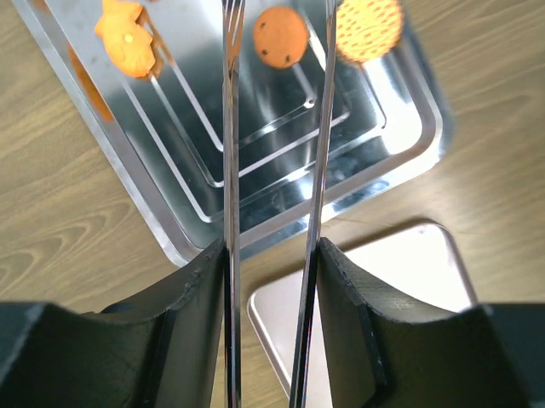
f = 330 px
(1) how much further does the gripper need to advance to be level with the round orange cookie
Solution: 7.1 inches
